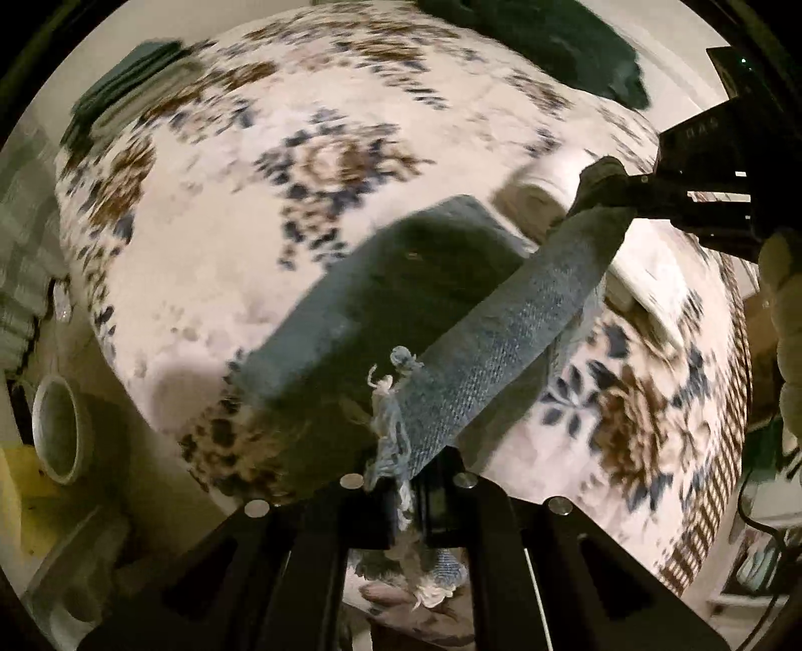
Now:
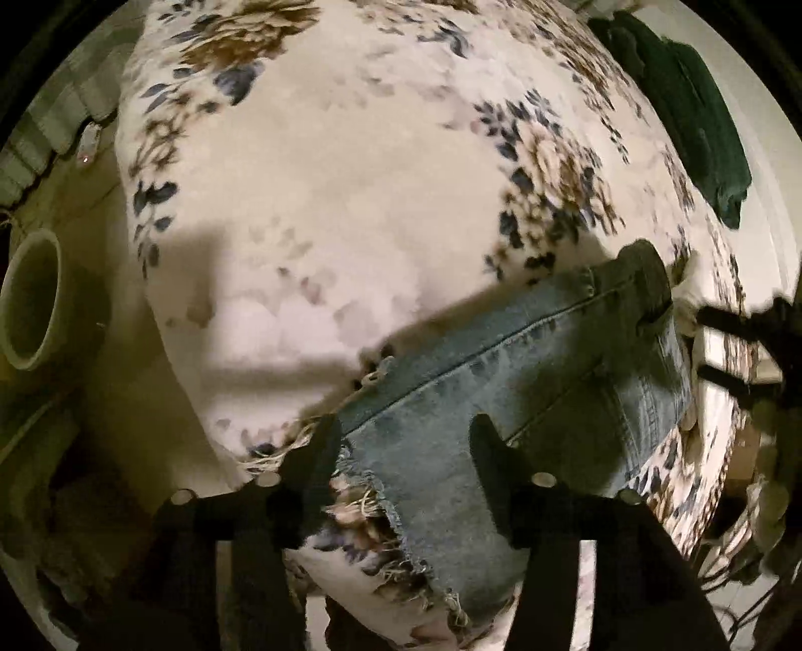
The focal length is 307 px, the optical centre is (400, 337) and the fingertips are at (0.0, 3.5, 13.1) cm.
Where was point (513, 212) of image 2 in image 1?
[291, 219]
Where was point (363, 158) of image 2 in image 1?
[195, 242]
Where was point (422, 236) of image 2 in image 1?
[238, 269]
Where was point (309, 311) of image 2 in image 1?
[192, 346]
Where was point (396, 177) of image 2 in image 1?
[215, 243]
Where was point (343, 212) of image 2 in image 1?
[194, 280]
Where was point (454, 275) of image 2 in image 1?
[263, 282]
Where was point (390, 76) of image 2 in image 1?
[199, 177]
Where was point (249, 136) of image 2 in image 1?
[138, 259]
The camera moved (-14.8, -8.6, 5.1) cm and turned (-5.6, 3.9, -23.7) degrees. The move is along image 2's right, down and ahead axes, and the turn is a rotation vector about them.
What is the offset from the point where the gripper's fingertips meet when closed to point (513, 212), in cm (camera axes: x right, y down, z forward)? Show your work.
Match in image 1: (291, 219)
Lens distortion: too large to triangulate
Depth: about 21.0 cm
Right of the camera: about 8.6 cm
Down from the camera: about -9.6 cm
Offset = (right, down, depth) - fingertips = (8.6, -9.6, 21.0) - (0.0, 3.5, 13.1) = (8.6, -13.1, 7.9) cm
Would the fingertips close on that exact spot? no
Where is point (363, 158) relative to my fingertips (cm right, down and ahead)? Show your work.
Match in image 1: (195, 242)
Lens distortion: too large to triangulate
Depth: about 18.7 cm
Right of the camera: about -2.6 cm
Down from the camera: about -12.5 cm
Offset = (right, down, depth) - fingertips = (-2.6, -12.5, 18.7) - (0.0, 3.5, 13.1) = (-2.6, -16.0, 5.6) cm
Would the fingertips close on that exact spot? no
